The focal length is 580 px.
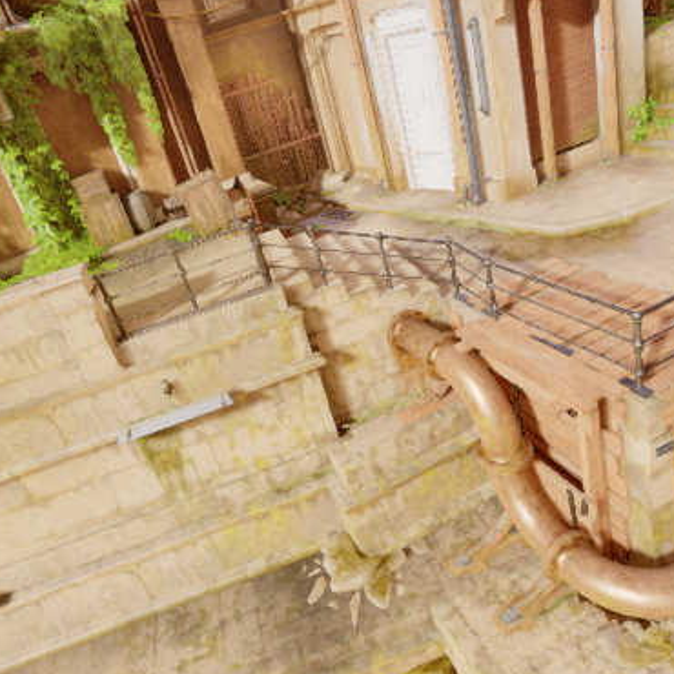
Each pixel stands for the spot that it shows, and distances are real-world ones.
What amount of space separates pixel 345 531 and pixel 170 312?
467 cm

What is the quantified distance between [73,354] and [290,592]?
198 inches

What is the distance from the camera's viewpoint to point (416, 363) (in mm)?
9701

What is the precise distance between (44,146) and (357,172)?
7.74 meters

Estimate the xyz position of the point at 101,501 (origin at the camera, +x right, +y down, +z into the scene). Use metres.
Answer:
(-3.64, 2.49, 8.94)

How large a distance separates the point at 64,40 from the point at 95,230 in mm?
3697

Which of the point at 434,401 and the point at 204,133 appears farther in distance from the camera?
the point at 204,133

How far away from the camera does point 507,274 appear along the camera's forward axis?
959 cm

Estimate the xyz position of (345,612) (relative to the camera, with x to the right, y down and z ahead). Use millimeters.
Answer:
(76, 4020, 9050)

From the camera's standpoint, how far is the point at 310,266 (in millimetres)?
9480

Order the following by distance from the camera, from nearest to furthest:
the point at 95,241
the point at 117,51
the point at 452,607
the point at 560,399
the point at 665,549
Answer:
the point at 560,399 < the point at 665,549 < the point at 452,607 < the point at 117,51 < the point at 95,241

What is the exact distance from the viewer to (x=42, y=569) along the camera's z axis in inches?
359

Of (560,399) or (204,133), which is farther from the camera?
(204,133)

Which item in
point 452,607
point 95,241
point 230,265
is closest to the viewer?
point 452,607

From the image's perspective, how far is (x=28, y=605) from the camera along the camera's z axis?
30.0 ft

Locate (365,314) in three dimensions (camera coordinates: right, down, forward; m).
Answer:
(0.40, -0.39, 9.04)

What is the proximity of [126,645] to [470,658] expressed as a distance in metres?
5.23

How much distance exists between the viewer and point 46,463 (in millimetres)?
8245

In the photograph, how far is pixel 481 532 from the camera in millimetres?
9692

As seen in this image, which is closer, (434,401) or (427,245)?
(434,401)

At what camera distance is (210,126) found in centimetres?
1235

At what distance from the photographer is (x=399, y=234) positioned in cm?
1203

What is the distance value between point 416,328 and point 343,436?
2.20 metres
